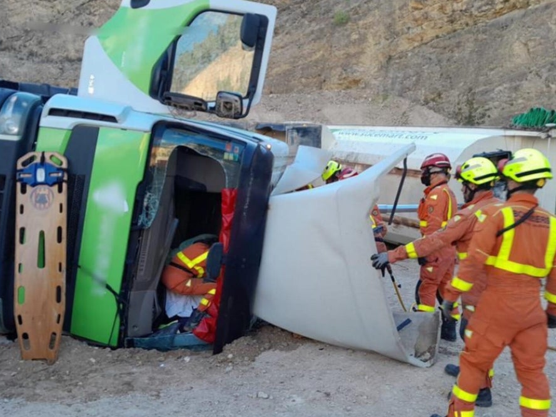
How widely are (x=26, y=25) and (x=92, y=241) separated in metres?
25.1

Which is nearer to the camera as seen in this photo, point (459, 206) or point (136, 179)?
point (136, 179)

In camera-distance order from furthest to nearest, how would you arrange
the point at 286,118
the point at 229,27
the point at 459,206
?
the point at 286,118 → the point at 459,206 → the point at 229,27

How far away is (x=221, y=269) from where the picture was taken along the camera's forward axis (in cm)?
459

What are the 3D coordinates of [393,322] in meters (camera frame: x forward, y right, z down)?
(4.24, 0.73, 0.73)

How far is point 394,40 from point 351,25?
1782mm

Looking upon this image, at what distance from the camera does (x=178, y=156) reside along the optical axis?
5132 mm

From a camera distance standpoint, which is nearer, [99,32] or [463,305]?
[463,305]

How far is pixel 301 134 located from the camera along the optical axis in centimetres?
1047

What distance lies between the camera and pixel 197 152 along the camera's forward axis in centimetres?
495

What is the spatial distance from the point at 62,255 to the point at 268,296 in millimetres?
1461

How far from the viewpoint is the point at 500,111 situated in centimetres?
1752

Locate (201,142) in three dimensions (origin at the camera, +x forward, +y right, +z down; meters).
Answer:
(4.72, -0.54, -0.46)

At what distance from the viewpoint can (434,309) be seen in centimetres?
567

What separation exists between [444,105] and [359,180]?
627 inches

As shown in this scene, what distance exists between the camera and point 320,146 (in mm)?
10810

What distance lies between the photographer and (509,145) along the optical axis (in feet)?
29.8

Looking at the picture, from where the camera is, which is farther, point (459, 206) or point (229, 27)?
point (459, 206)

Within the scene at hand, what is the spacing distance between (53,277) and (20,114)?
121 centimetres

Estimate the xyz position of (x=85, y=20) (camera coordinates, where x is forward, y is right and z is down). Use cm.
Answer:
(2669, -767, -750)

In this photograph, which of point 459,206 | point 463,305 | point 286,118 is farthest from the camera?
point 286,118

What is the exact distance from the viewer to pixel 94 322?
4.77m

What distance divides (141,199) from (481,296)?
2357 millimetres
